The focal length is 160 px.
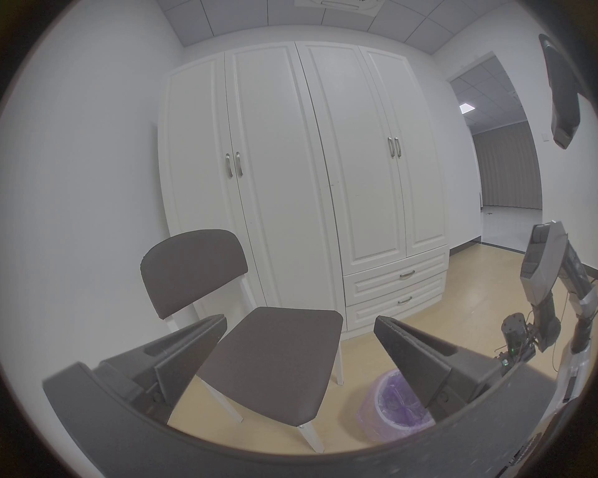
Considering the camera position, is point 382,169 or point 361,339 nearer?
point 382,169

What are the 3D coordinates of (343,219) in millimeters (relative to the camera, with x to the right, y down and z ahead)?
(205, -94, 732)

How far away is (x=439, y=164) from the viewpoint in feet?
2.416

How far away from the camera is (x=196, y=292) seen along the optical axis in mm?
422

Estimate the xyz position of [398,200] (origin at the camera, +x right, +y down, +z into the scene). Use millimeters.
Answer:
(516, -206, 747)

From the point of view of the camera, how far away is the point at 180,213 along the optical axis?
648mm

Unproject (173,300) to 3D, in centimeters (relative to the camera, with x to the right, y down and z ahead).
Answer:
(-33.9, 16.2, 34.9)

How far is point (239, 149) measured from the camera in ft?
2.067

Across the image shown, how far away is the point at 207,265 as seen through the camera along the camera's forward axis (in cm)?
48.0

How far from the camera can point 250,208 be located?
0.680 metres

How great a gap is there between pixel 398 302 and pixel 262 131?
46.76 inches

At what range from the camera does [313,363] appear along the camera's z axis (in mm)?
335

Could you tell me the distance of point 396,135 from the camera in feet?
2.249

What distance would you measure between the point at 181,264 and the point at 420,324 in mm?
1267

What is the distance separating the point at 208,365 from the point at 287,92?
110.7 cm

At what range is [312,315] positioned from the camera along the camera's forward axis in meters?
0.534

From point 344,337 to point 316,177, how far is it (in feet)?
2.987

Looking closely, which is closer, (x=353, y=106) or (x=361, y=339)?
(x=353, y=106)

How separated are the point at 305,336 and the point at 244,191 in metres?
0.603

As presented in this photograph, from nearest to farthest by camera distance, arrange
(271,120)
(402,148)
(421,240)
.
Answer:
(271,120), (402,148), (421,240)

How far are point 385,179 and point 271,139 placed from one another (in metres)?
0.582

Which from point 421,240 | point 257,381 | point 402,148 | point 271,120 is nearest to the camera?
point 257,381

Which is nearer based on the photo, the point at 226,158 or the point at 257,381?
the point at 257,381
